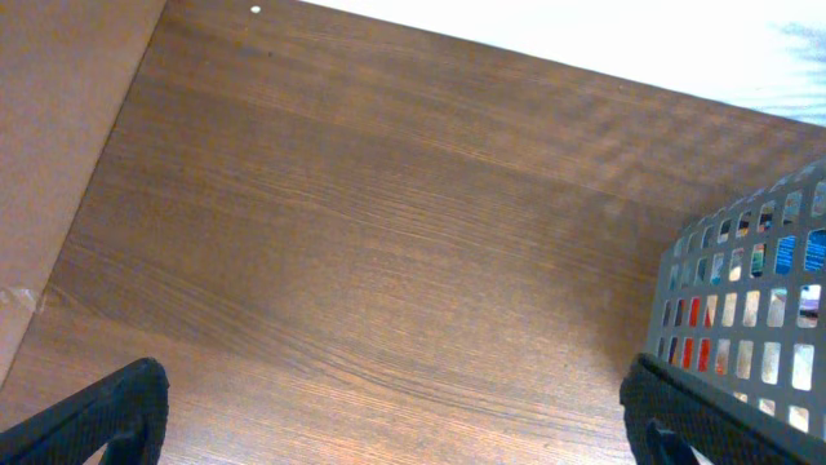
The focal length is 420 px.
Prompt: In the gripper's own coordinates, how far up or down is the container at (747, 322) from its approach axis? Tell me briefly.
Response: Shift 11.0 centimetres down.

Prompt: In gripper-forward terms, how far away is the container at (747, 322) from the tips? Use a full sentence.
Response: Measured along the approach axis, the fingertips are short of the container at (747, 322) by 16.1 centimetres.

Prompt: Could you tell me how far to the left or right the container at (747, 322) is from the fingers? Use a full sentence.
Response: Taken left-right from the claw, the container at (747, 322) is located 23.2 centimetres to the right.

